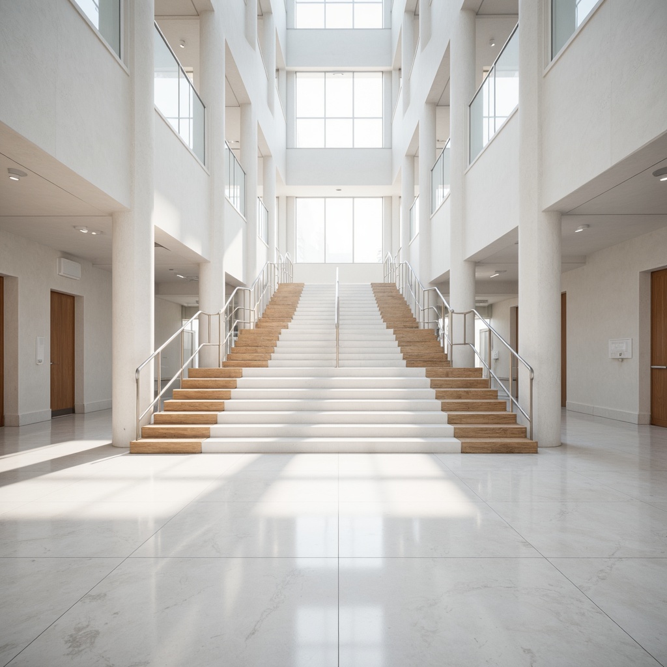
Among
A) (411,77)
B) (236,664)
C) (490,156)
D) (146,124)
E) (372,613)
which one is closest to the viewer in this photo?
(236,664)

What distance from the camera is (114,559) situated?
3338 mm

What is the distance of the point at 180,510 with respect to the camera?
436cm

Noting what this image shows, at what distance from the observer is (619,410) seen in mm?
10141

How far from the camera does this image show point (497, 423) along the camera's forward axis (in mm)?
7535

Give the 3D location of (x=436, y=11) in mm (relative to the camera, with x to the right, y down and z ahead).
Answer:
(2421, -7602, 12352)

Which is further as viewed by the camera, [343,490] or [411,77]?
[411,77]

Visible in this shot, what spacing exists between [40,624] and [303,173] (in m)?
19.8

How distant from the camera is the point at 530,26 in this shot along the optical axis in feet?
24.0

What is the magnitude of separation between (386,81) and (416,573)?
2179 cm

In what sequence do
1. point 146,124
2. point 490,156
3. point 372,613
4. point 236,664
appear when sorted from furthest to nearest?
point 490,156, point 146,124, point 372,613, point 236,664

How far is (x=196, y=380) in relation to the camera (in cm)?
869

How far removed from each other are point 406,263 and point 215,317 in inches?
254

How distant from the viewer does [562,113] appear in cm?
657

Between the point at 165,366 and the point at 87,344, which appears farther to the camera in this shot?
the point at 165,366

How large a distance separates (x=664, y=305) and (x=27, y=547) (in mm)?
9990

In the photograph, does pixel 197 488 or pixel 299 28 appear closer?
pixel 197 488

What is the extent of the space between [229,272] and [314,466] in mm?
6847

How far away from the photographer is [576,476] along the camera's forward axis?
18.1 feet

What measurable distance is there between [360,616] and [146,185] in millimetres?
6510

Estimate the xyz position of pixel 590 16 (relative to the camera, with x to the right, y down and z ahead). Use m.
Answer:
(2.87, -3.53, 5.84)

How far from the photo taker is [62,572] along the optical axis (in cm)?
312

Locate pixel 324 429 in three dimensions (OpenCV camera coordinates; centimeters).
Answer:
(-12, 134, 729)
